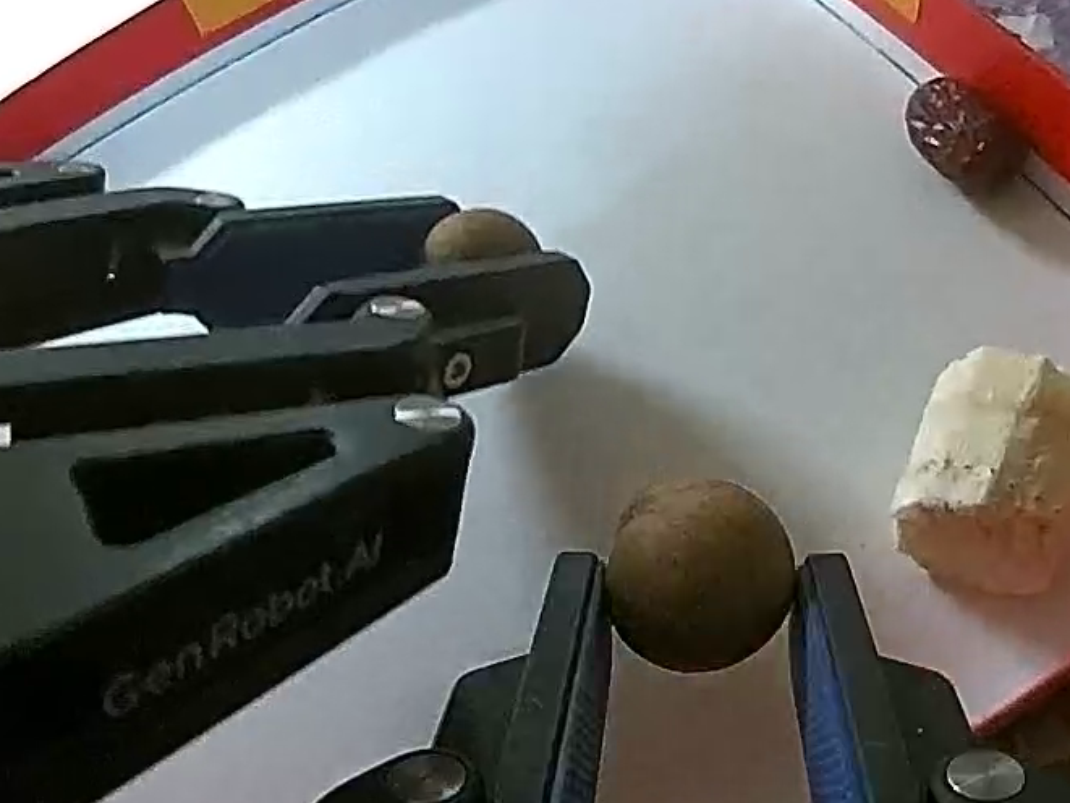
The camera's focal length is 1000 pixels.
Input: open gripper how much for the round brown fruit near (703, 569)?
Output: 0.021 m
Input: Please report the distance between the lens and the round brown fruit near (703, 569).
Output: 0.109 m
